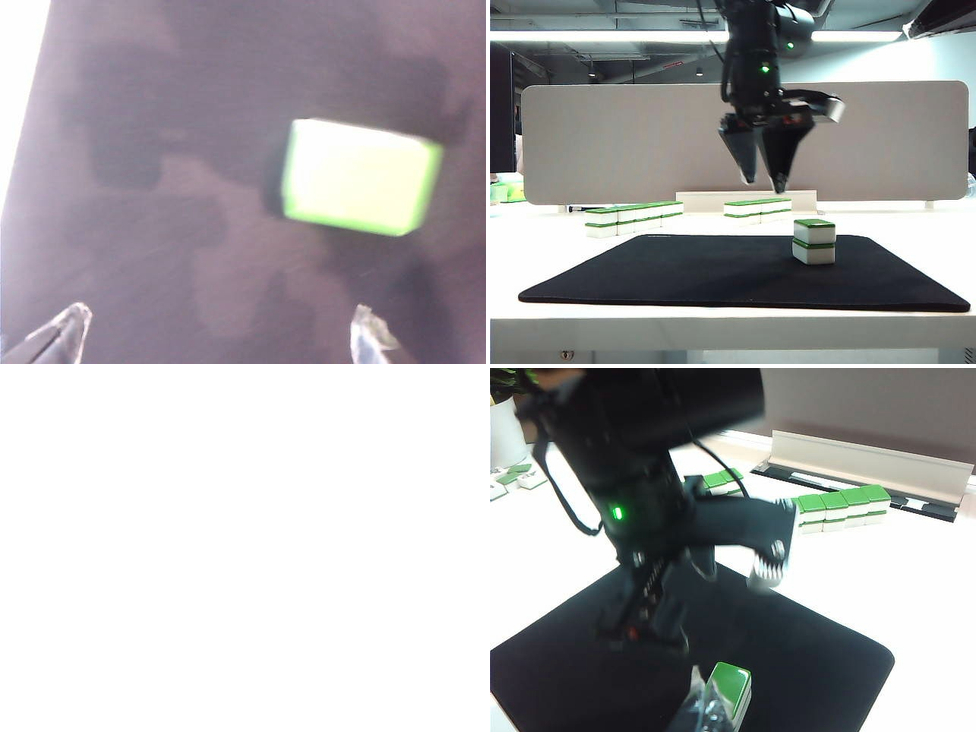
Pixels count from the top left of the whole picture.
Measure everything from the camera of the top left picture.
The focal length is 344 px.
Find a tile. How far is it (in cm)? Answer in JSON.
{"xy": [357, 177], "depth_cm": 12.3}
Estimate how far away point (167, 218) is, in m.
0.182
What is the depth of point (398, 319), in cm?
18.6
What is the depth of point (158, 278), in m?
0.194
